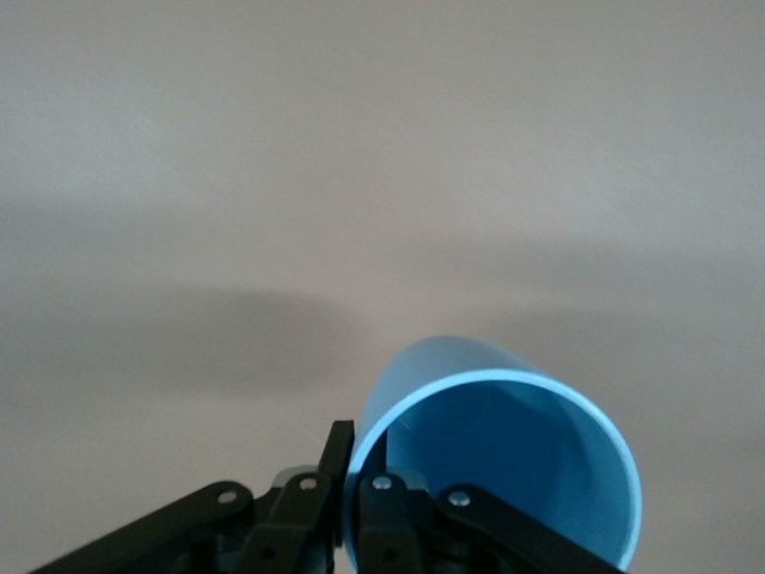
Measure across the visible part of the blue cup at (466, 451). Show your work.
Actual size ~ 7.5 cm
Edge pixels: (353, 450), (631, 454)
Size in the image = sqrt((631 - 353)**2 + (454 - 450)**2) = 278 px
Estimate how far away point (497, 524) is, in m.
0.102
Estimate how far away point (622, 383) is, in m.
0.353
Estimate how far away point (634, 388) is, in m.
0.355
